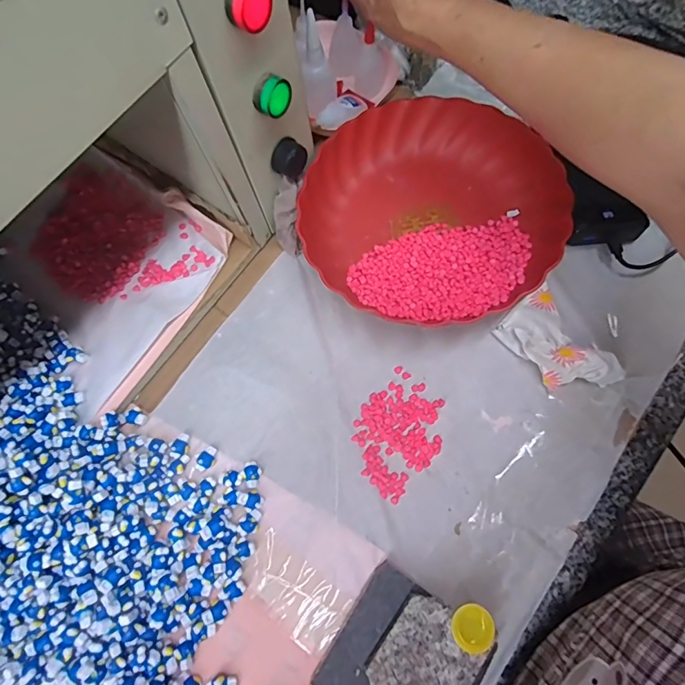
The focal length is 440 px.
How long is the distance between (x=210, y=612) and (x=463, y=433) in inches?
9.84

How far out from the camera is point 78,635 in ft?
1.086

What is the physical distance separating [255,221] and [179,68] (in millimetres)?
164

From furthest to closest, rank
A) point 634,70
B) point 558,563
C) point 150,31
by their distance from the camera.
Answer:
1. point 558,563
2. point 634,70
3. point 150,31

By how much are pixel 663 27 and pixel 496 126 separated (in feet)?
1.003

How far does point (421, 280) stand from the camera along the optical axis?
427 mm

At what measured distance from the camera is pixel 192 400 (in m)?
0.418

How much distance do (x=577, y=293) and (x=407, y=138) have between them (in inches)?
9.47

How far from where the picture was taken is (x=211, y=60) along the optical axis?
280 mm

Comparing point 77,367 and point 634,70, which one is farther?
point 77,367

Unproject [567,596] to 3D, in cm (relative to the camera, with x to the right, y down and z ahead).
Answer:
(17.7, 19.9, 34.8)

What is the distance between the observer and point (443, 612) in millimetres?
313

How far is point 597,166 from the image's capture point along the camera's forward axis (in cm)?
31.2

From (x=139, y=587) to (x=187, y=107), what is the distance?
0.353 metres

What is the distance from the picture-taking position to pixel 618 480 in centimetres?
37.3

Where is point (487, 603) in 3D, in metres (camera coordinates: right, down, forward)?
(0.112, 0.203, 0.345)

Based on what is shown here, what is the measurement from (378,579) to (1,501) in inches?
11.76

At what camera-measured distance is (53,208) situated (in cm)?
48.5

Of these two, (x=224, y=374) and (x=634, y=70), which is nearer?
(x=634, y=70)

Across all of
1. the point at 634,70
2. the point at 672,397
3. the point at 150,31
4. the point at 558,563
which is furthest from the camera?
the point at 672,397

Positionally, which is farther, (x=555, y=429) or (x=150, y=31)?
(x=555, y=429)

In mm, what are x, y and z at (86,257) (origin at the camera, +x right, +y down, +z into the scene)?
(-259, -86, 449)

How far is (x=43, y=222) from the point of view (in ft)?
1.571
